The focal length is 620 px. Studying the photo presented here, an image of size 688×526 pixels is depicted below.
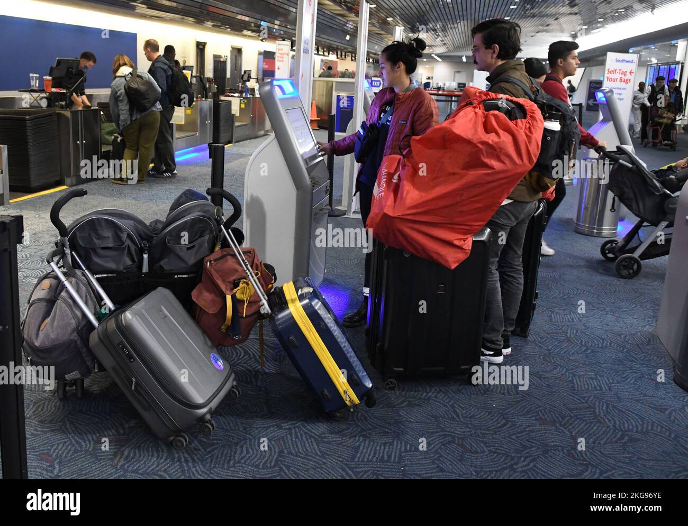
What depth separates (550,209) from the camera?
14.8 feet

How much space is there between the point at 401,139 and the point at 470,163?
2.63 feet

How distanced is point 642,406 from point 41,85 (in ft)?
42.3

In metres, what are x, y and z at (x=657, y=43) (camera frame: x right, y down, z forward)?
(9.56, -6.73, 18.84)

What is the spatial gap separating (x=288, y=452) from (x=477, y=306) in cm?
104

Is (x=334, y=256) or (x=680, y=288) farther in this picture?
(x=334, y=256)

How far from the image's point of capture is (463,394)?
2.73 m

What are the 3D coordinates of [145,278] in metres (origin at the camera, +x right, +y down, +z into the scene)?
(-0.81, 0.06, 2.53)

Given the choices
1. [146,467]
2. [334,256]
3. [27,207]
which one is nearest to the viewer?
[146,467]

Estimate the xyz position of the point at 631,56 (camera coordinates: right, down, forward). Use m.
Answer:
(4.16, -2.99, 8.92)

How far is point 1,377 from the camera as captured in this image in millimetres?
1398

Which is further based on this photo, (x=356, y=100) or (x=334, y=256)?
(x=356, y=100)

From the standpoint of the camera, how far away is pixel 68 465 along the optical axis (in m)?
2.09

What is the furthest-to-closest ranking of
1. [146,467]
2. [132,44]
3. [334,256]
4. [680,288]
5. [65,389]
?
[132,44], [334,256], [680,288], [65,389], [146,467]

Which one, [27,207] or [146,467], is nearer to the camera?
[146,467]

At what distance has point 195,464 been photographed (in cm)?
213

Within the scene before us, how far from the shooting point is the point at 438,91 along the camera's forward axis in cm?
1568

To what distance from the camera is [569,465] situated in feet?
7.29

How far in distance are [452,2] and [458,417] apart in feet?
60.3

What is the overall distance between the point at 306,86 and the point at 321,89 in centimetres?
1203

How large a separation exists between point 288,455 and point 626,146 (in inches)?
156

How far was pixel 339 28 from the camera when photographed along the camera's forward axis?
70.9ft

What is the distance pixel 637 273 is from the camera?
4.52 meters
